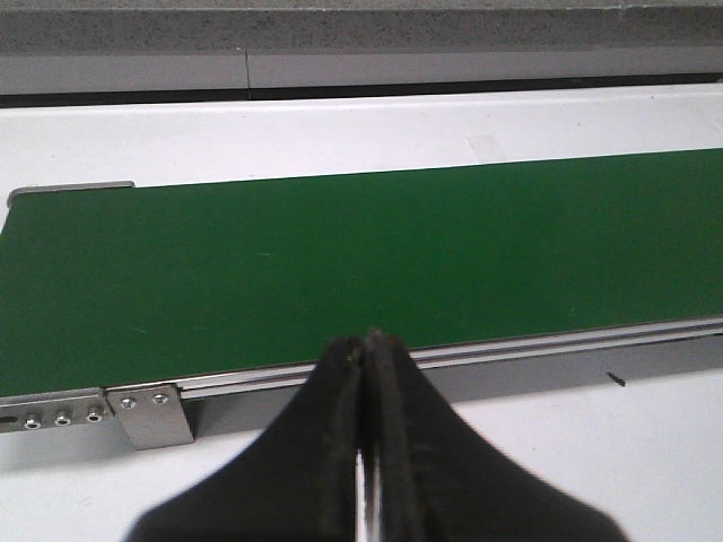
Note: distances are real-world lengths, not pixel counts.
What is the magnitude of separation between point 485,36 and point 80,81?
39.7cm

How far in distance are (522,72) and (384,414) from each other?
59.3 centimetres

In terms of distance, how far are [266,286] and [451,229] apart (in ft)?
0.42

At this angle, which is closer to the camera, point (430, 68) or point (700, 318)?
point (700, 318)

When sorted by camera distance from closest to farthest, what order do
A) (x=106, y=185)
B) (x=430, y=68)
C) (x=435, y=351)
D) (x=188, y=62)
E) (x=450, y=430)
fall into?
(x=450, y=430) < (x=435, y=351) < (x=106, y=185) < (x=188, y=62) < (x=430, y=68)

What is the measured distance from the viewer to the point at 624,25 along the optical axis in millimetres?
569

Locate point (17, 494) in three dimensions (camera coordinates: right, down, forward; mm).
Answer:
(-190, 137, 307)

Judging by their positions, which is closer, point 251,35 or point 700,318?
point 700,318

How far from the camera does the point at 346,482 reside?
70 mm

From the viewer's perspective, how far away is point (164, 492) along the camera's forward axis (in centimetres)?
31.4

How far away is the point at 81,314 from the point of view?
308 millimetres

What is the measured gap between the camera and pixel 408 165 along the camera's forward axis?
0.52 meters

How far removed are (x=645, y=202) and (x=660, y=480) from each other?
0.18 metres

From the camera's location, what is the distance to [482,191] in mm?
398

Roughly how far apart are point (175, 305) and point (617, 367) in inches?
11.65

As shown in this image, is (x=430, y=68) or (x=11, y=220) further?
(x=430, y=68)

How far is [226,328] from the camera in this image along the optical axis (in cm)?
30.8

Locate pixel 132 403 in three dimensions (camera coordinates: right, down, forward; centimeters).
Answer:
(-11.8, 8.1, 28.7)

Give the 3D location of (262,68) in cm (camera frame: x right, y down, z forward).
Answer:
(-10.0, -17.7, 55.6)

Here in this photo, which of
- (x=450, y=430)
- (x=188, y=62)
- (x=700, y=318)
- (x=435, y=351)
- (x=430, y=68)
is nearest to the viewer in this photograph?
(x=450, y=430)

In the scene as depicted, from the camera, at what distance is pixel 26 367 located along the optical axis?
0.932ft

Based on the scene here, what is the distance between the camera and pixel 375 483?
9.4 centimetres

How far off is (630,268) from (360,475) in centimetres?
28.8
